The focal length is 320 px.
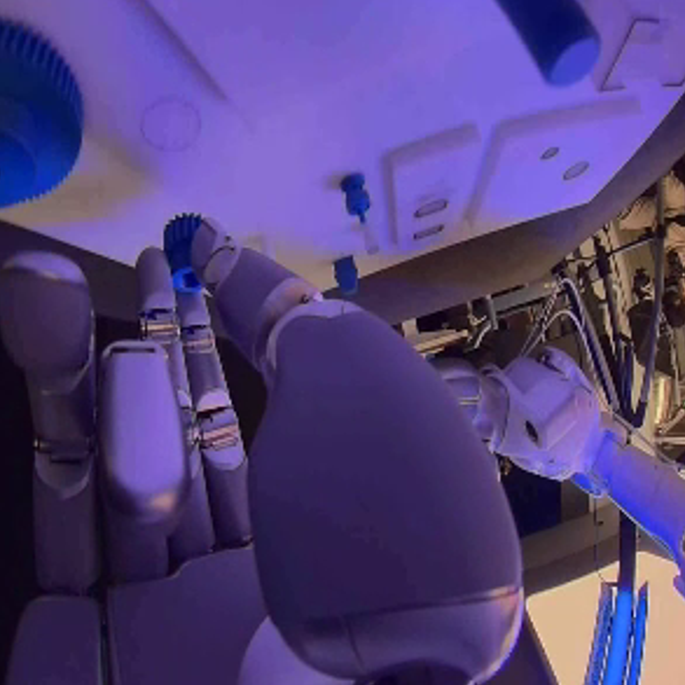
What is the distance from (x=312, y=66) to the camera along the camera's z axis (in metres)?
0.10

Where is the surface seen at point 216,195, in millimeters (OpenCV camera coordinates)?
(-61, -60, 142)

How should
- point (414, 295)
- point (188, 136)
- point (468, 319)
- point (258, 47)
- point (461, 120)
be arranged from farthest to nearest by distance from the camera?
point (468, 319), point (414, 295), point (461, 120), point (188, 136), point (258, 47)

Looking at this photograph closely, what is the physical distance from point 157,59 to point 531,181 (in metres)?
0.24

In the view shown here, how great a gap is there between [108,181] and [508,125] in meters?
0.20

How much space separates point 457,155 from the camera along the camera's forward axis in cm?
16.1

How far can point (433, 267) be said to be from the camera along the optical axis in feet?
1.25

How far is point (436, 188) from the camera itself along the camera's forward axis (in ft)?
0.62

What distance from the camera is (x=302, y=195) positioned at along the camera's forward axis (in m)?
0.17

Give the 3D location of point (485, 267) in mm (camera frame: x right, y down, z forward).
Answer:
(207, -85, 436)

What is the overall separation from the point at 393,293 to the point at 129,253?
360mm

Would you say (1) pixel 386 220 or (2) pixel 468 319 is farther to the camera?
(2) pixel 468 319

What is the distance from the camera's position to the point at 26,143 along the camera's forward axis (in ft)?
0.17

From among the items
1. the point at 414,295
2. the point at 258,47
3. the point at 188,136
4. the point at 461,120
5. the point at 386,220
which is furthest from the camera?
the point at 414,295

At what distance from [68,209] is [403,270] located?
31.9 centimetres

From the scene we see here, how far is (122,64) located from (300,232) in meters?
0.15

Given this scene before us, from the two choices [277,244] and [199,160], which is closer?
[199,160]

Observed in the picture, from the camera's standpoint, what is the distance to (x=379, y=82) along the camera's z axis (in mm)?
112

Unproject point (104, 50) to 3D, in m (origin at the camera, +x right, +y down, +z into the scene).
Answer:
(-0.062, -0.069, 0.057)

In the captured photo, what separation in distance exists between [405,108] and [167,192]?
0.11 metres

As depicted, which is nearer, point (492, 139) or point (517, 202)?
point (492, 139)

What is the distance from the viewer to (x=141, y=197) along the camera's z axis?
0.12 meters

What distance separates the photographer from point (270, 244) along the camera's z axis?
21.0 cm
